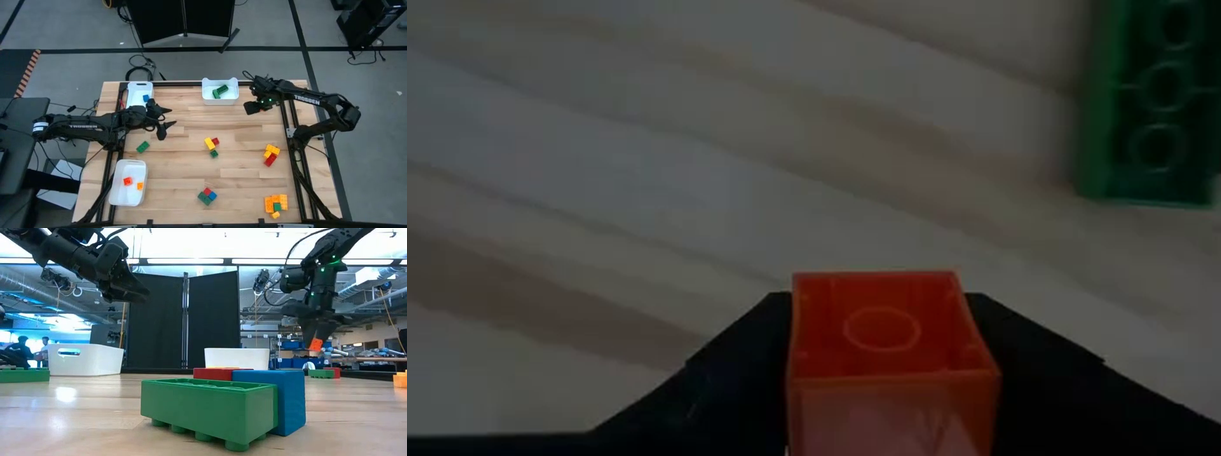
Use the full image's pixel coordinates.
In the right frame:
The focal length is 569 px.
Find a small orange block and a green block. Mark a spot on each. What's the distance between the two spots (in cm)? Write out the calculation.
Small orange block: at (877, 366), depth ≈ 8.6 cm
Green block: at (1158, 78), depth ≈ 15.1 cm
Difference across the image ≈ 10.1 cm
Depth difference = 15.1 − 8.6 = 6.5 cm
Distance = √(difference across the image² + depth difference²) = √(10.1² + 6.5²) = 12.0 cm
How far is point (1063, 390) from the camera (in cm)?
6.8
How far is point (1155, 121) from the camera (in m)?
0.15
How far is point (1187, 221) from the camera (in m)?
0.18
